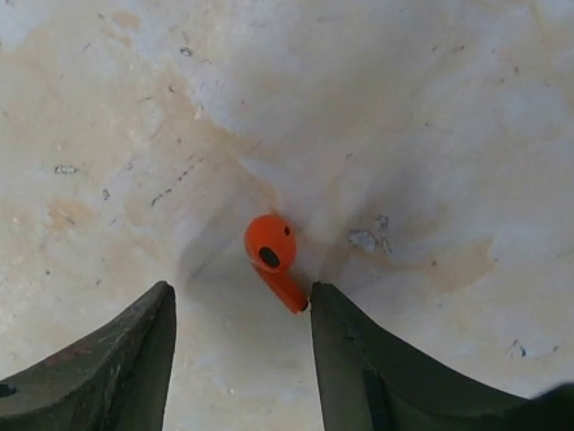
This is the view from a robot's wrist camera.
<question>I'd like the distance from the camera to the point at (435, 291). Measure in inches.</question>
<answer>It's 5.8 in away.</answer>
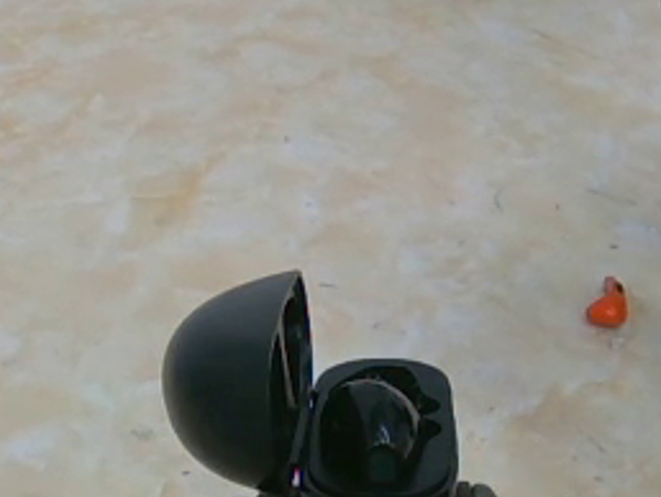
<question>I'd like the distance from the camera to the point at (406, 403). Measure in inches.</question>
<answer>It's 5.0 in away.</answer>
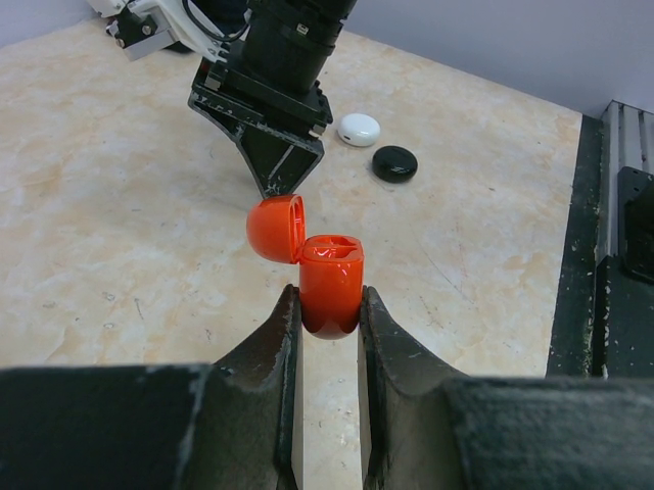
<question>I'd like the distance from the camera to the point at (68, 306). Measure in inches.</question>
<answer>It's 11.1 in away.</answer>
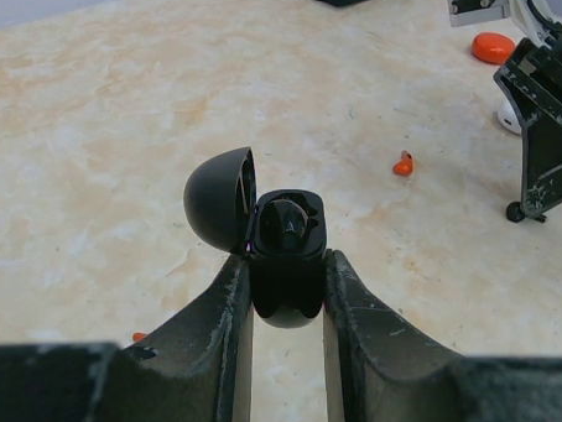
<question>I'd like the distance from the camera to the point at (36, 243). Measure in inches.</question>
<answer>It's 13.2 in away.</answer>
